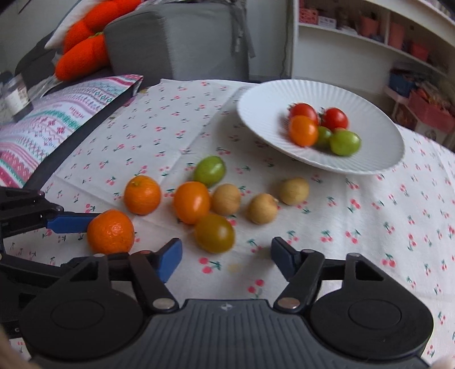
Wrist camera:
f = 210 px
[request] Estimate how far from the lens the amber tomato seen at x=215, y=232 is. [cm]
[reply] 15.1 centimetres
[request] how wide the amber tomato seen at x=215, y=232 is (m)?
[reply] 0.032 metres
